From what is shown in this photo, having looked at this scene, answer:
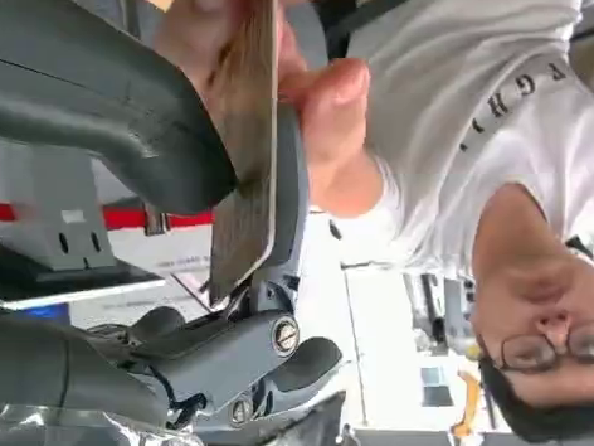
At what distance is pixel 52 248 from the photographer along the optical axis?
3.698 ft

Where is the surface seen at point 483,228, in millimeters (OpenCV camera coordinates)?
(257, 8, 798)

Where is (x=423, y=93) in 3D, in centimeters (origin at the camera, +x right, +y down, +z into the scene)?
(17.8, -18.5, 80.7)

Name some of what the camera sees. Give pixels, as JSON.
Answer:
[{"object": "card", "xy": [247, 132]}]

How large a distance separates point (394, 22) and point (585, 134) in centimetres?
31.5

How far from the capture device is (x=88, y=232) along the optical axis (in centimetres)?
124.0

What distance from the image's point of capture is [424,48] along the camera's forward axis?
0.829 m

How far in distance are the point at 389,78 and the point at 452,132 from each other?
0.426ft

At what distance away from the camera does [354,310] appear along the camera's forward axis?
583.9 centimetres

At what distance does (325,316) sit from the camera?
5.530 m

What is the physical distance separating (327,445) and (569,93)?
2.970 metres

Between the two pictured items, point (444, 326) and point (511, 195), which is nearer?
point (511, 195)

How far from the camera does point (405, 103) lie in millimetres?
811

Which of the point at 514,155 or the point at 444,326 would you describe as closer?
the point at 514,155

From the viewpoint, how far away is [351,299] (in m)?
5.877

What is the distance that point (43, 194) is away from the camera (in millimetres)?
1143

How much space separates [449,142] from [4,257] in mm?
948
